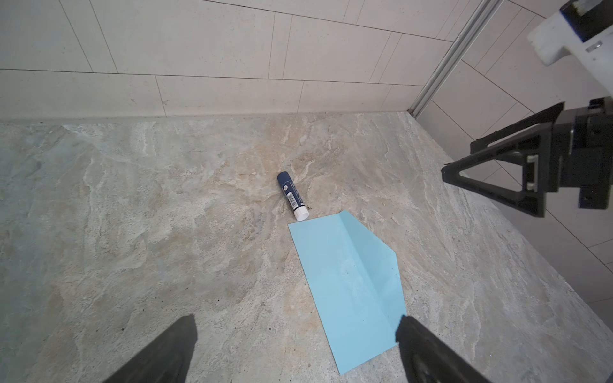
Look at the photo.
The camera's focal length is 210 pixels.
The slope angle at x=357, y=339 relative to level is 0 degrees.
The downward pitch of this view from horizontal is 48 degrees.
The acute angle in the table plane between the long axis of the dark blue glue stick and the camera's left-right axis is 61 degrees.
